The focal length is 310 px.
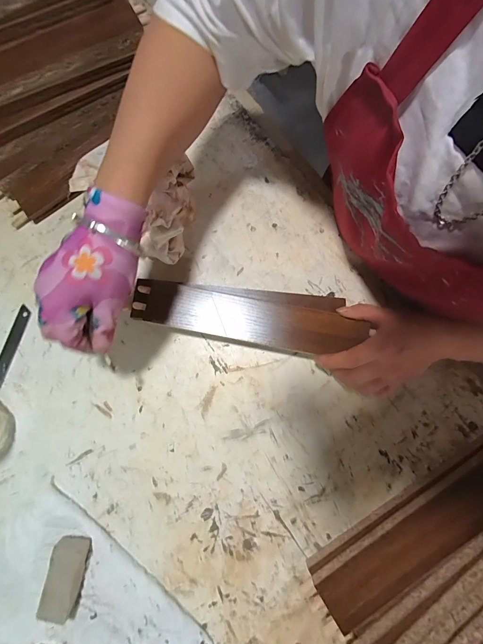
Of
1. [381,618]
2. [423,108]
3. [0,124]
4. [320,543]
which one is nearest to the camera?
[423,108]

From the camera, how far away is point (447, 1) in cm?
14.4

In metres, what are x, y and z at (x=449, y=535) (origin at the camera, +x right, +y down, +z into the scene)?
(0.210, 0.214, 0.311)

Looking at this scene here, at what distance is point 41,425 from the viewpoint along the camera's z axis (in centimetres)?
37.9

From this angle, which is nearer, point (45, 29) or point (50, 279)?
point (50, 279)

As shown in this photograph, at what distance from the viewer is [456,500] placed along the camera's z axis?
0.313 metres

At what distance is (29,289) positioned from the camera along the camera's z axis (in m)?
0.412

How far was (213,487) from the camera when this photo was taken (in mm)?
355

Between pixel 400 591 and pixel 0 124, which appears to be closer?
pixel 400 591

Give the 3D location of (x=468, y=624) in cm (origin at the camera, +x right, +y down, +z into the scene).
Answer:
(18.5, 24.5, 25.3)

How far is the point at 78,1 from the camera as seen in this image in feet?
1.200

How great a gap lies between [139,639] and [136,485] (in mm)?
140

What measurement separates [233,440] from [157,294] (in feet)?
0.633

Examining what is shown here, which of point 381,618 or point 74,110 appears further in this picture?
point 74,110

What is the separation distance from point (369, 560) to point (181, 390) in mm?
256

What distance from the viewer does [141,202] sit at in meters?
0.263

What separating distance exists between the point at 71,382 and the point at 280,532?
296 millimetres

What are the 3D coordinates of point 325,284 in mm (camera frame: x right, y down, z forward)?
(108, -49, 391)

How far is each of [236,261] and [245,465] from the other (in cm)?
24.5

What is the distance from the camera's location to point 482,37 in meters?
0.149

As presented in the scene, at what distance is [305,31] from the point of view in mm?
201

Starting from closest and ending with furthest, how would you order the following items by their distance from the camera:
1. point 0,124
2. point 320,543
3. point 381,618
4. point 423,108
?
point 423,108, point 381,618, point 320,543, point 0,124

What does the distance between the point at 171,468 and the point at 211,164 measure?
39.1 cm
